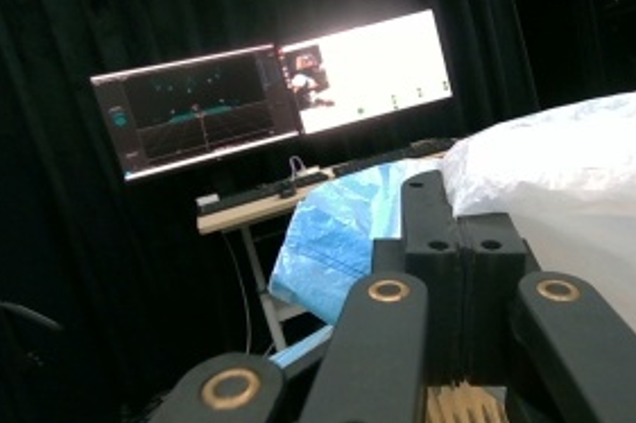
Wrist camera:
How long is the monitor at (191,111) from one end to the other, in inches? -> 23.2 in.
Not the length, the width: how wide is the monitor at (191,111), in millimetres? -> Roughly 338 mm.
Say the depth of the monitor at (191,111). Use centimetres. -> About 163.9 cm from the camera.
